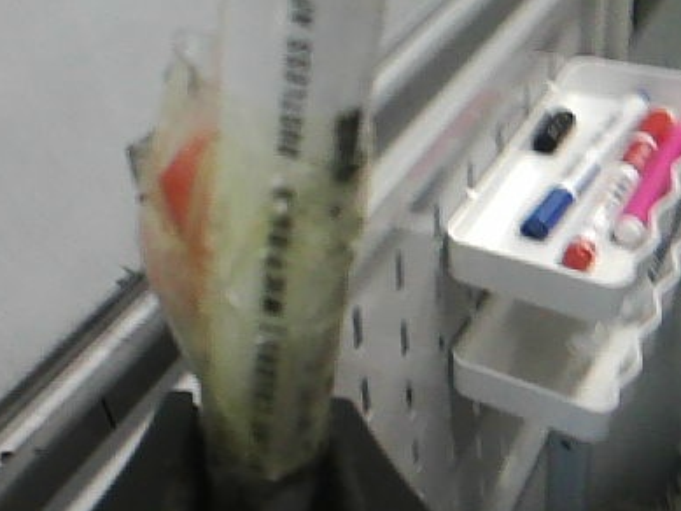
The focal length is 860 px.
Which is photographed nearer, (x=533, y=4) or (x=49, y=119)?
(x=49, y=119)

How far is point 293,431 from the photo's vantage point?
0.305 ft

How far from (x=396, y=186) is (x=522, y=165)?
17.7 centimetres

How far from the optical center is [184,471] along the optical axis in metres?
0.091

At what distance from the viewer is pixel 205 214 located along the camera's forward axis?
81 mm

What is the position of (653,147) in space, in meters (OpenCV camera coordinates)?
(0.167, -0.058, 0.481)

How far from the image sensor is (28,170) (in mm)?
176

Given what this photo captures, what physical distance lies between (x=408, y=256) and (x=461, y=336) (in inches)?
4.17

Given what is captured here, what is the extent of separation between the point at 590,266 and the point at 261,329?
359mm

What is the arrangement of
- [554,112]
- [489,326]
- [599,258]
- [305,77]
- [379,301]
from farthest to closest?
[554,112] → [489,326] → [599,258] → [379,301] → [305,77]

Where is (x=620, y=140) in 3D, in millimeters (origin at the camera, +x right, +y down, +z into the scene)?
(154, -64, 493)

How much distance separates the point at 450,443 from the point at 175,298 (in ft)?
1.460

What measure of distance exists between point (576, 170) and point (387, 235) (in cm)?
15.6

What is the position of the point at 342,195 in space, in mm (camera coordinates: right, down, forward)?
(0, -5, 78)

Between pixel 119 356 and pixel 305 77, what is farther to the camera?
pixel 119 356

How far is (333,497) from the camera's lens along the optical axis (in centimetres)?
9.1

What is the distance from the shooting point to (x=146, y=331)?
8.63 inches

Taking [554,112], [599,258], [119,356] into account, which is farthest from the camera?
[554,112]

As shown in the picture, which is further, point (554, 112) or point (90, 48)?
point (554, 112)

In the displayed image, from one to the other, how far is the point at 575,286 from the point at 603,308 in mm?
15

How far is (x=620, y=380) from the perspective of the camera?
0.464 m

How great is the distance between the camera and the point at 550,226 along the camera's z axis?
442 millimetres

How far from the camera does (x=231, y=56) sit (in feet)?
0.235
